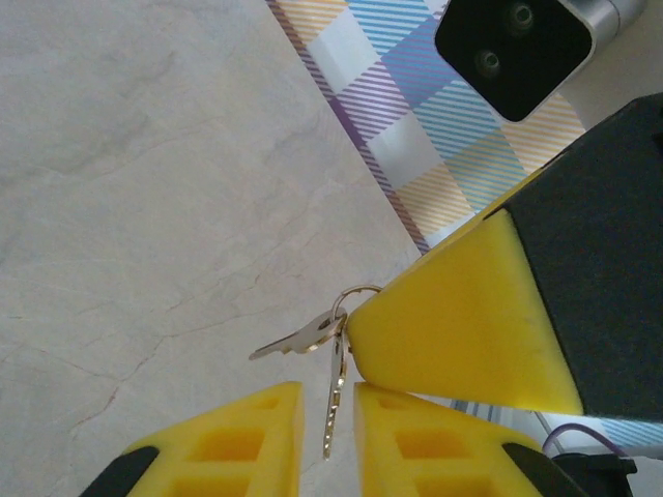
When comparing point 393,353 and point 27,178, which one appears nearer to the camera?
point 393,353

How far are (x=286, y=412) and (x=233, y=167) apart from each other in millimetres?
314

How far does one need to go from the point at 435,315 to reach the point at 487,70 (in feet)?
0.302

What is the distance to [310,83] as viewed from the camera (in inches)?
21.81

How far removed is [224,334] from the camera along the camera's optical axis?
0.279m

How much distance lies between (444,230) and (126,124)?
0.477m

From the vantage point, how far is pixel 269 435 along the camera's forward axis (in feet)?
0.219

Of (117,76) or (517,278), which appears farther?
(117,76)

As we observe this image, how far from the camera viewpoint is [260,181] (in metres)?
0.381

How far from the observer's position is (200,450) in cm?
6.6

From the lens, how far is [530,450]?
61 mm

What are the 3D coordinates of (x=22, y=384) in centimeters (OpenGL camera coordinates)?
(-14.0, -6.2, -18.6)

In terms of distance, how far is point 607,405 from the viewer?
2.37 inches

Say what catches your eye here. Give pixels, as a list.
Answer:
- key ring [357,290]

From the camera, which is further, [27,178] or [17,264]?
[27,178]

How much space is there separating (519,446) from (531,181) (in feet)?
0.141

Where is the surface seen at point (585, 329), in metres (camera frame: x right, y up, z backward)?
(0.040, -0.012, -0.062)

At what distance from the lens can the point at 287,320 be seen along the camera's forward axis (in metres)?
0.330
